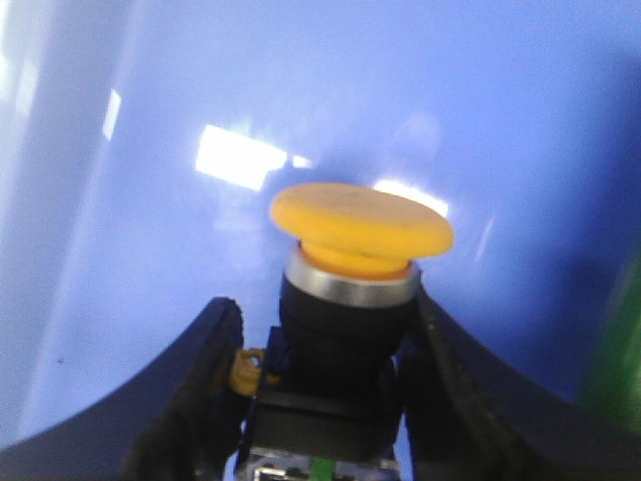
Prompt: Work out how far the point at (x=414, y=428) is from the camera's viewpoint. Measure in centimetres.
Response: Roughly 10.8 cm.

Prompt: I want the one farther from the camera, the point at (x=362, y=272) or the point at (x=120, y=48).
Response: The point at (x=120, y=48).

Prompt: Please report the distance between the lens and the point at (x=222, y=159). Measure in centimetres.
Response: Roughly 17.4 cm.

